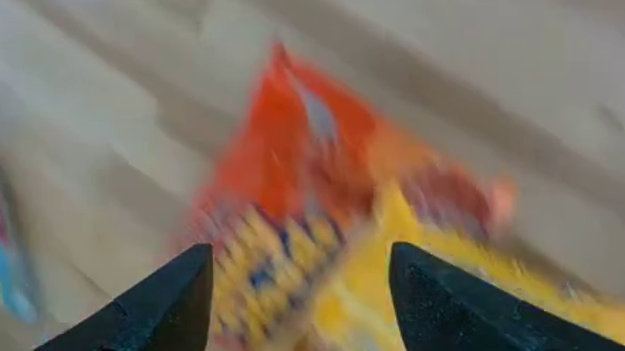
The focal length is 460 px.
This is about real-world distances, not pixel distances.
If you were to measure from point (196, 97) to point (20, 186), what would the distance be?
0.145 m

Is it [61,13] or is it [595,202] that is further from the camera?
[61,13]

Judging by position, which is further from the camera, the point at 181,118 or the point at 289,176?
the point at 181,118

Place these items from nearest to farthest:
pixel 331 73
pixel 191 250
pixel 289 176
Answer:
pixel 191 250
pixel 289 176
pixel 331 73

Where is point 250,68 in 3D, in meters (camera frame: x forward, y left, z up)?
(0.234, 0.032, 0.054)

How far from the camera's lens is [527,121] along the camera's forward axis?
211 millimetres

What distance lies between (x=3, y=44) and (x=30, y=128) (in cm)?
5.3

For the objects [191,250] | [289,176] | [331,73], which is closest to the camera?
[191,250]

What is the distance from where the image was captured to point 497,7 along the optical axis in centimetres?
20.4

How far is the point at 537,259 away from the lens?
0.726 ft

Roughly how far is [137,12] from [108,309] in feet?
0.700

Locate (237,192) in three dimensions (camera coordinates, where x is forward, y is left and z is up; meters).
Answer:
(0.204, 0.034, -0.008)

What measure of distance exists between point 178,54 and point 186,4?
25 mm

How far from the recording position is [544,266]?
0.221 meters

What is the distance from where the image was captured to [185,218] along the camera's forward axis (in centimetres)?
26.2

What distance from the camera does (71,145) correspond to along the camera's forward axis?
270 mm

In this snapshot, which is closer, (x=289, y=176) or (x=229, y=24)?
(x=289, y=176)

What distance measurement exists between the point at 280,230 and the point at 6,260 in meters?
0.196

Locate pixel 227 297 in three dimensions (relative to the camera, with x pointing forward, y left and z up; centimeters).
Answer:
(21.3, 4.0, -5.7)

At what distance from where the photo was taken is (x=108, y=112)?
0.259 metres

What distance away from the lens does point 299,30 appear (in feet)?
0.738

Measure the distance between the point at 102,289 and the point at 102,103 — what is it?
12.1 centimetres

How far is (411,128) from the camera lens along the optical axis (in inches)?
8.76
